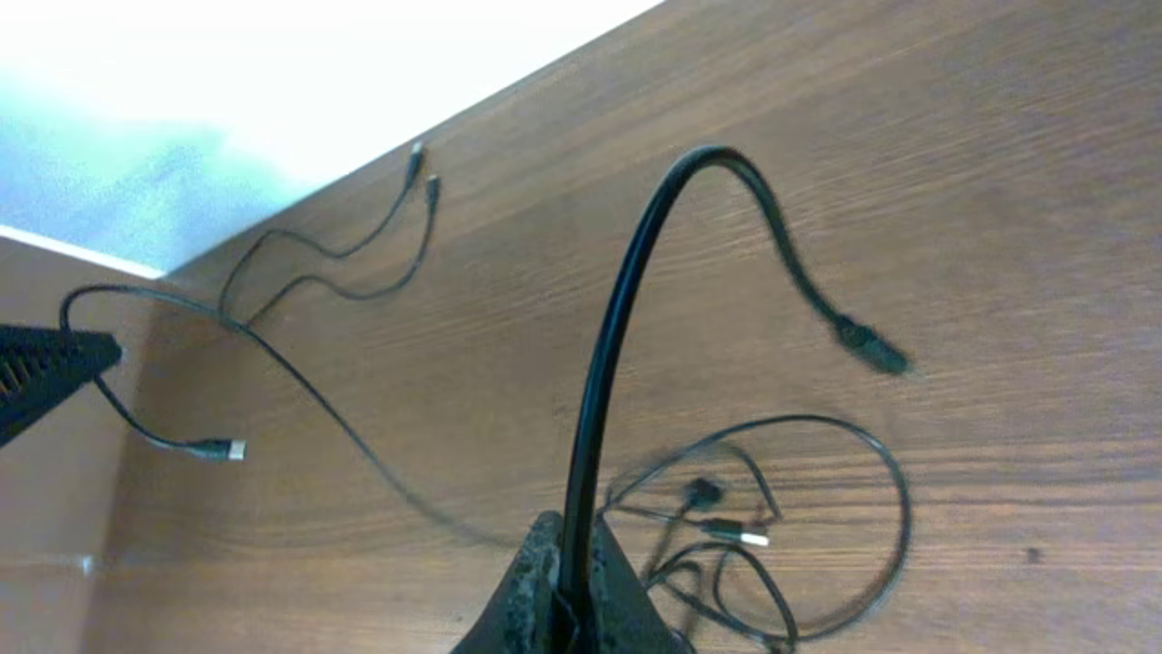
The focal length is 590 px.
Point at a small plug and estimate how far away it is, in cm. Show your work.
Pixel: (857, 336)
Edge pixels: (837, 323), (905, 372)
Apparent size = √((905 - 837)² + (372 - 323)²) = 84 px
True size ≈ 4.4 cm
Depth = focal length · true size / apparent size = 590 · 4.4 / 84 = 30.9 cm
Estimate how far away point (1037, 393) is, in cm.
28.5
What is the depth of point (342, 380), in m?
0.594
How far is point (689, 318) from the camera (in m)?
0.400
